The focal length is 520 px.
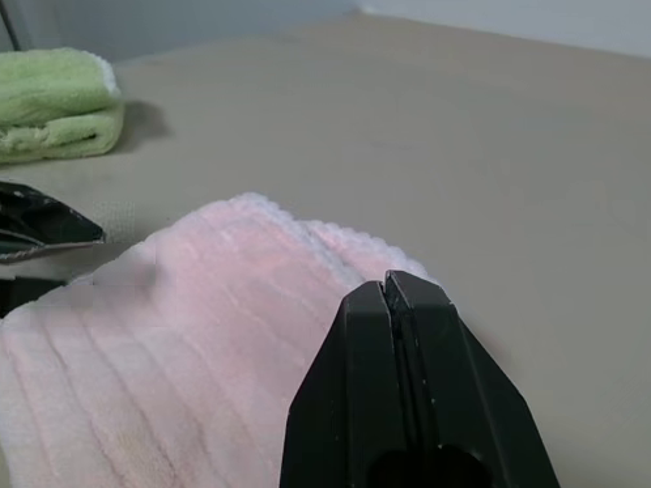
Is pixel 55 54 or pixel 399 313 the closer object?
pixel 399 313

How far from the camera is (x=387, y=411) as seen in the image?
0.199ft

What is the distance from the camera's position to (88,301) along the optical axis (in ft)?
0.647

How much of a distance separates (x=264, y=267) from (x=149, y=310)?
0.049 meters

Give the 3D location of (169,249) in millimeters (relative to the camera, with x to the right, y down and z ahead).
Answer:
(-63, 2, 209)

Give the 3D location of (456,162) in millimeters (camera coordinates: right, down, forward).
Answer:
(91, -56, 358)

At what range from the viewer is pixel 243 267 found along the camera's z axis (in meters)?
0.178

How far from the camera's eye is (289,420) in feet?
0.207

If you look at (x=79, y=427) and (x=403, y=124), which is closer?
(x=79, y=427)

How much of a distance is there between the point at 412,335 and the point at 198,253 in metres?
0.136

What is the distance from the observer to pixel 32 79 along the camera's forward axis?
0.422m

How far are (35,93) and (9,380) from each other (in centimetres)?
29.8

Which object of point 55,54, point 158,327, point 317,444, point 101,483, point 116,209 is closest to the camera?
point 317,444

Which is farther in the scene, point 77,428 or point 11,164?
point 11,164

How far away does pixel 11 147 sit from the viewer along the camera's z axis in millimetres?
384

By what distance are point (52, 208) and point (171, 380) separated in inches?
3.85

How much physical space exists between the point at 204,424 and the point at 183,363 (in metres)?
0.026

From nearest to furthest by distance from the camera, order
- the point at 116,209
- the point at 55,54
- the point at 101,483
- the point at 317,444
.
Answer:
the point at 317,444 < the point at 101,483 < the point at 116,209 < the point at 55,54

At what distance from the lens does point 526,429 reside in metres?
0.061

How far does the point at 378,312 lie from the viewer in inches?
3.00

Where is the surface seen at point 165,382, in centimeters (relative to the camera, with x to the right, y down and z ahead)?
(-4.9, 4.3, 15.7)

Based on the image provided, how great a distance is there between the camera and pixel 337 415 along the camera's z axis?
6.2cm
